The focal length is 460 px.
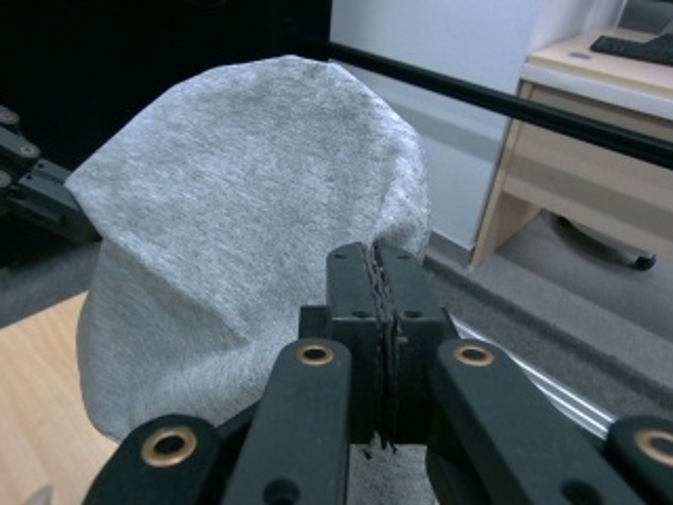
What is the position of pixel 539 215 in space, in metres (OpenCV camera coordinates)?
(0.854, -0.155, 1.934)

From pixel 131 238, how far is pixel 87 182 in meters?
0.042

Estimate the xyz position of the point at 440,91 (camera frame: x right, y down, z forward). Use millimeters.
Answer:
(252, -391, 1112)

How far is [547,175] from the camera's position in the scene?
1.349 meters

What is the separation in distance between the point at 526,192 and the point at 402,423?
147.4 cm

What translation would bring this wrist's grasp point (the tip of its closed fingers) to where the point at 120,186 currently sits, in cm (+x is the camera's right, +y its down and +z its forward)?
(-10.0, -3.5, 8.2)

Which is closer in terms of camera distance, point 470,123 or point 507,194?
point 470,123

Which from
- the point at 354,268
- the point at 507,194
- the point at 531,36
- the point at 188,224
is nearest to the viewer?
the point at 354,268

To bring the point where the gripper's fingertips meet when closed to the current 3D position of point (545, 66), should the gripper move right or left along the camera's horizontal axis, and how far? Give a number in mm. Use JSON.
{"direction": "right", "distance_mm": 547}

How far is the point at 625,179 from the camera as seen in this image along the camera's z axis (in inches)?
47.72

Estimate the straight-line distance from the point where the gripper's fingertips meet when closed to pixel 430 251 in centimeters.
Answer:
163.7

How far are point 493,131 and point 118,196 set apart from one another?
1.355 meters

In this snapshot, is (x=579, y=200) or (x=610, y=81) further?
(x=579, y=200)

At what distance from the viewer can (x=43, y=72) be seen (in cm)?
116.8

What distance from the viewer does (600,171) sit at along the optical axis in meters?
1.247

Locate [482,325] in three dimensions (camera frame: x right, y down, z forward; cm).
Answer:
(45.6, 22.7, 143.4)

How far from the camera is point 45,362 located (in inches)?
20.59

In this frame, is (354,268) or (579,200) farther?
(579,200)

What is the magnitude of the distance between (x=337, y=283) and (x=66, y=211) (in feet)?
0.563

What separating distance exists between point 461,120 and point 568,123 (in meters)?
0.536

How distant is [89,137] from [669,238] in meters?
1.628

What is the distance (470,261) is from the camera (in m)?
1.635

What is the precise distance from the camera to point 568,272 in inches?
65.07

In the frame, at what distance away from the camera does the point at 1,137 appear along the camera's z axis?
0.210 meters

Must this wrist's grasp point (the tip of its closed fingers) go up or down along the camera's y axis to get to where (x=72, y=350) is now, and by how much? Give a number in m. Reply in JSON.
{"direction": "down", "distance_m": 0.110}

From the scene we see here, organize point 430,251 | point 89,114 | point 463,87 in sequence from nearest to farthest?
point 463,87
point 89,114
point 430,251

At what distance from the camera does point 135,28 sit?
1.287 metres
